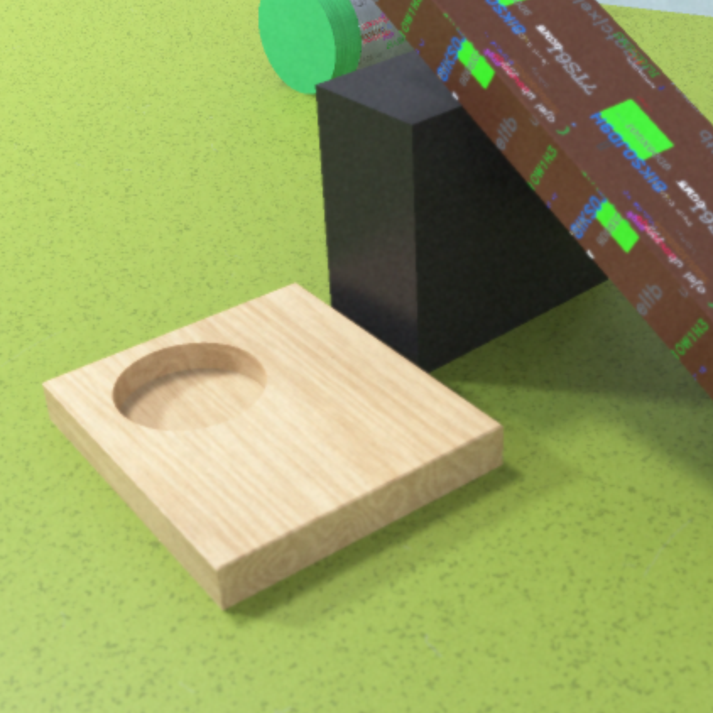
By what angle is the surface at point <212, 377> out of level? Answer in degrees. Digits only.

1

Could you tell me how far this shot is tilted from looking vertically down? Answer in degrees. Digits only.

57

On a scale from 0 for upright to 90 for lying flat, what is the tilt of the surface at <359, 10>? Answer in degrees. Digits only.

28

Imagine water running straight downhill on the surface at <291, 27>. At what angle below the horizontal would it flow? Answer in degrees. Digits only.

90

